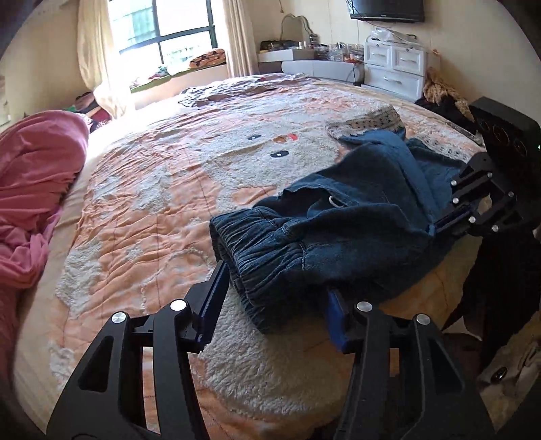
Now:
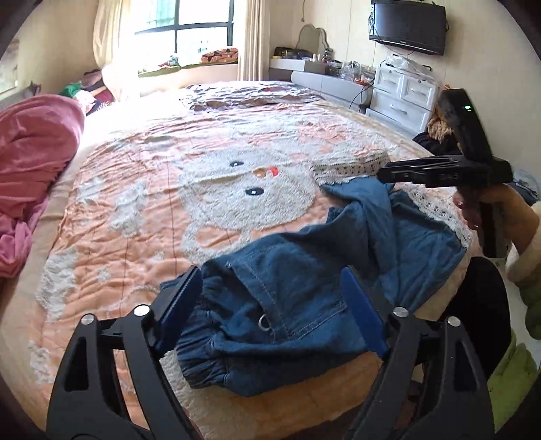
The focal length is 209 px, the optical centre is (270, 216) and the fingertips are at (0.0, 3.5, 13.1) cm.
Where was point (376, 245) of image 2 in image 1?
[408, 176]
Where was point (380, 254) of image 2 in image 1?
[414, 183]
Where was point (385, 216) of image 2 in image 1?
[407, 155]
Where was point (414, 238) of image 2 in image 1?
[438, 174]
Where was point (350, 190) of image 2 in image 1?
[367, 137]
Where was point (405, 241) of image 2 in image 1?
[431, 176]
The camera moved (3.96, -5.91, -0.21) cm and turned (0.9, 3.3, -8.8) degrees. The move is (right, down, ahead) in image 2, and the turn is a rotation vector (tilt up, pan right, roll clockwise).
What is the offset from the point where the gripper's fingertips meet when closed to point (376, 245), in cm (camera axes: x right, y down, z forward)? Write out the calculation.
In image 1: (408, 176)
Lens distortion: too large to triangulate
Depth by eye ≈ 24.5 cm
Right of the camera ≈ 13.8 cm
Down from the camera ≈ 3.7 cm
From the fingertips = (right, down, depth) - fingertips = (13.8, 3.7, 24.5) - (0.0, 3.5, 13.1) = (13.8, 0.2, 11.4) cm
Between the fingers? no
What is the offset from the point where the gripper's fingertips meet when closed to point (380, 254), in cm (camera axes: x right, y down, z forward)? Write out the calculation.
In image 1: (414, 183)
Lens distortion: too large to triangulate
Depth by eye ≈ 23.8 cm
Right of the camera ≈ 14.2 cm
Down from the camera ≈ 4.8 cm
From the fingertips = (right, down, depth) - fingertips = (14.2, 4.8, 23.8) - (0.0, 3.5, 13.1) = (14.2, 1.3, 10.7) cm
Between the fingers? no
